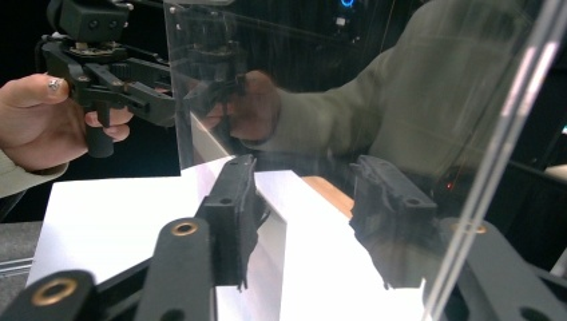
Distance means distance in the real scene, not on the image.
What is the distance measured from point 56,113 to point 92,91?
92 millimetres

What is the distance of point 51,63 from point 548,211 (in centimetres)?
189.3

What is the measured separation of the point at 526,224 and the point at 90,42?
1902mm

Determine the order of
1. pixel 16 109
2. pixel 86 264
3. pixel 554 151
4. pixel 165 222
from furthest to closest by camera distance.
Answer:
pixel 554 151 → pixel 165 222 → pixel 86 264 → pixel 16 109

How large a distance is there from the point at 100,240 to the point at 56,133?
177 mm

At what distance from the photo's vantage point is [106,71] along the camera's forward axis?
0.776ft

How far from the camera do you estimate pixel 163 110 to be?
221mm

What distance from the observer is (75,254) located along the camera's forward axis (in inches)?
14.32

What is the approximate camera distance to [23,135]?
267 mm

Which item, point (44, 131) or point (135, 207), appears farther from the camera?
point (135, 207)

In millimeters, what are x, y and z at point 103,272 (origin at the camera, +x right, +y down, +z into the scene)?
(-216, 135, 348)

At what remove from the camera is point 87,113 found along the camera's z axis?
27.2 centimetres

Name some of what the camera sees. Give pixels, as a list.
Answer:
- panel (321,100)

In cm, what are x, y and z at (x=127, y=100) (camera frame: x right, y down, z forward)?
(-12.0, -4.6, 22.4)

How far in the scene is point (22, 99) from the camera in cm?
24.2

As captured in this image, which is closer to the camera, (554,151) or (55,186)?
(55,186)

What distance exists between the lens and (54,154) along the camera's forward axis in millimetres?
290

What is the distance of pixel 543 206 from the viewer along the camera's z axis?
1.407 m
